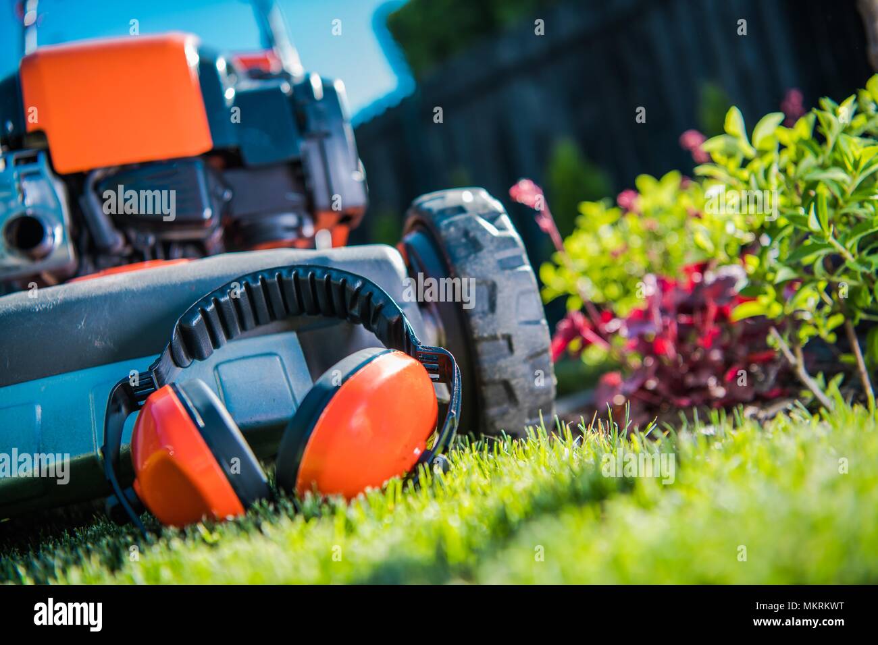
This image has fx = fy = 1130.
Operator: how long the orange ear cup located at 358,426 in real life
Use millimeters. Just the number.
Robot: 100
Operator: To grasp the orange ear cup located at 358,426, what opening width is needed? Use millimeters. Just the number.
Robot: 68
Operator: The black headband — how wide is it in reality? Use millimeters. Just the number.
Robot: 151
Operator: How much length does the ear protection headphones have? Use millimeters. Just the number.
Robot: 195
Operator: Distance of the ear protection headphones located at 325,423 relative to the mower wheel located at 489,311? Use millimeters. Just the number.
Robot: 200
